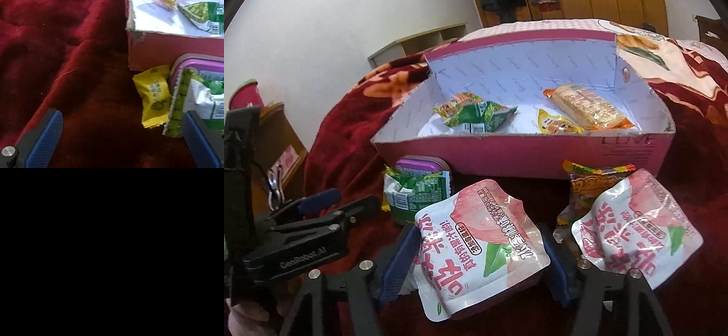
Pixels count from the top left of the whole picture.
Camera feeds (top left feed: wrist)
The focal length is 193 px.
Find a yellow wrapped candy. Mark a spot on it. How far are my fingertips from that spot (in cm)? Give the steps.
Where the fingertips would meet: at (120, 111), depth ~ 13.1 cm
Yellow wrapped candy: at (156, 95), depth ~ 14.1 cm
Forward = object depth - fingertip depth = 14.1 - 13.1 = 1.0 cm
Right of the fingertips ~ 2.6 cm
Down from the fingertips ~ -0.9 cm
Distance = sqrt(forward**2 + right**2 + down**2) = sqrt(1.0**2 + 2.6**2 + (-0.9)**2) = 2.9 cm
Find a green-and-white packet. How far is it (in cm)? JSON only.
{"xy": [211, 101], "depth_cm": 11.9}
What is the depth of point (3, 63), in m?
0.156
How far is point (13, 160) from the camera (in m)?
0.064
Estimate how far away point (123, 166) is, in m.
0.116
